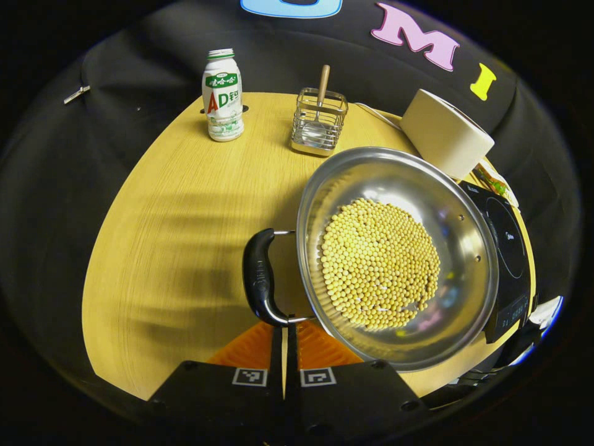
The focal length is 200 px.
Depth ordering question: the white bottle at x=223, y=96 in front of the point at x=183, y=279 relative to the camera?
nope

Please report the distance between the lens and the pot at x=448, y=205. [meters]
roughly 0.240 m

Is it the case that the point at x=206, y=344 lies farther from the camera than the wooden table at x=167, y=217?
nope

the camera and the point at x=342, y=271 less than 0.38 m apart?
yep

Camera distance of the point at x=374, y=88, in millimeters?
roughly 488 mm

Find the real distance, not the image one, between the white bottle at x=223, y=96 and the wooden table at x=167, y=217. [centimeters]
roughly 21.4 cm

